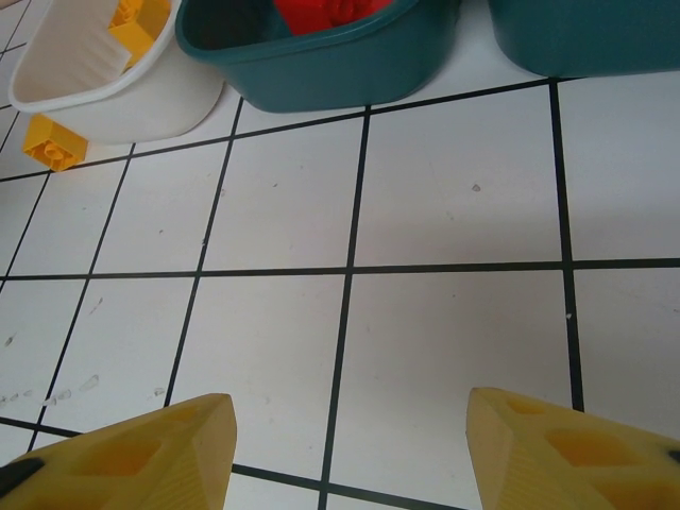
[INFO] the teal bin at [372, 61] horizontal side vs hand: Right
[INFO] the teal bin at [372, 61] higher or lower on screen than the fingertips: Higher
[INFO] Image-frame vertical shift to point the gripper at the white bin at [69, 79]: Up
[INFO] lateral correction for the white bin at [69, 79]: Left
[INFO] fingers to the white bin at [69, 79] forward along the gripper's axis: 31 cm
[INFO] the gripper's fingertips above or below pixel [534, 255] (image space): Below
